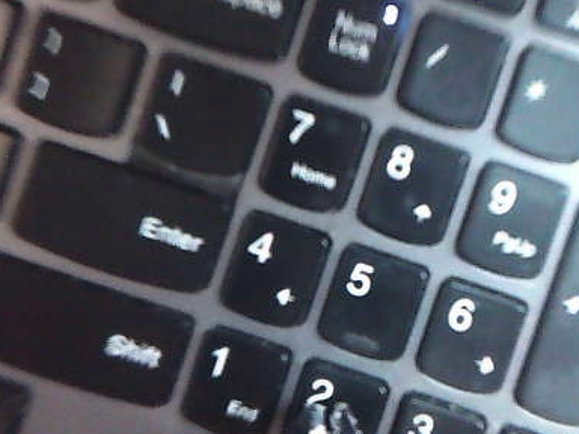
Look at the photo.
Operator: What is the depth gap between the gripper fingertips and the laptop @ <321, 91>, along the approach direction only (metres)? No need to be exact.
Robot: About 0.03 m
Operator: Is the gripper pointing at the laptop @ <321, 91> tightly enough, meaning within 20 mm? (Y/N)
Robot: N
